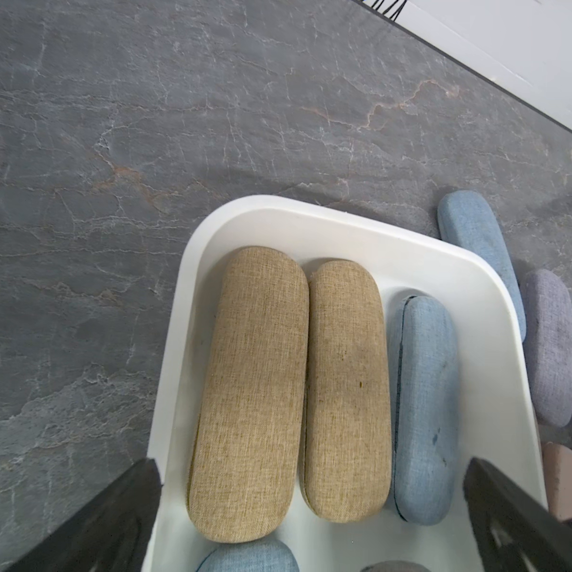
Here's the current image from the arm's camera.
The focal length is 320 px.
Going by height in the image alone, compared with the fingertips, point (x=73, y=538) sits lower.
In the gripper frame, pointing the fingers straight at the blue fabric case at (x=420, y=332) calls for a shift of 8 centimetres right and 5 centimetres down.
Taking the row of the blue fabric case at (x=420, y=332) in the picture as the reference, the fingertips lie below it.
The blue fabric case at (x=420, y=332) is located 18 centimetres from the end effector's fingertips.
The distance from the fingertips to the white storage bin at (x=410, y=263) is 18 centimetres.
